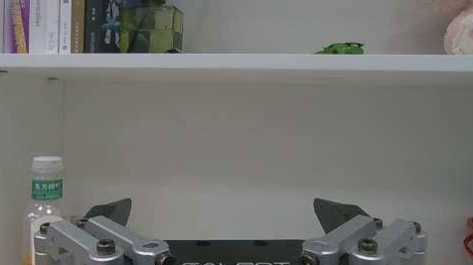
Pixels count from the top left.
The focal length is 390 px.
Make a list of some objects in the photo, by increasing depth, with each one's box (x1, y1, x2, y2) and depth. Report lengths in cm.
1. green toy car: [316, 42, 365, 55], 49.1 cm
2. white plastic object: [32, 156, 65, 177], 53.5 cm

